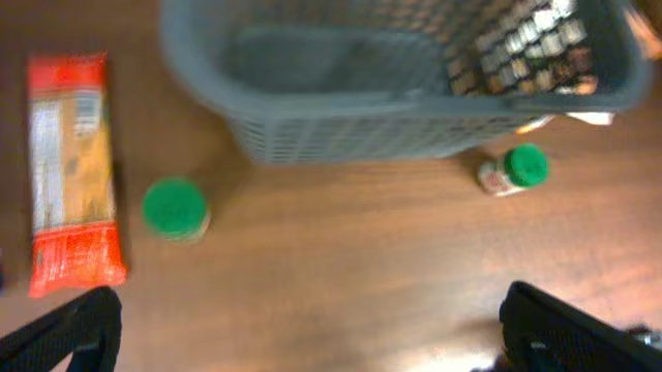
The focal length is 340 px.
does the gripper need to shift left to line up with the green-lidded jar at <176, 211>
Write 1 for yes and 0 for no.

1

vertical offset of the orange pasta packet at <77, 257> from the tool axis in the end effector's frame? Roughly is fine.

The gripper's vertical error to the orange pasta packet at <77, 257>, expressed in its own frame, is 18 centimetres down.

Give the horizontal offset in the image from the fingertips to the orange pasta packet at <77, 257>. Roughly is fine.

Centering the tool tip on the orange pasta packet at <77, 257> calls for a sideways translation of 30 centimetres left.

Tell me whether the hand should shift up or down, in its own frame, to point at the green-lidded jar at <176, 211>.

In the tool frame, the vertical direction toward the green-lidded jar at <176, 211> is down.

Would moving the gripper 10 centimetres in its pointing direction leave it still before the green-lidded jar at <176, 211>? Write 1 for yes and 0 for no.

1

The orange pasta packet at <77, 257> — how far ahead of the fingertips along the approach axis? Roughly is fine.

The approach-axis offset between the TCP and the orange pasta packet at <77, 257> is 24 centimetres.

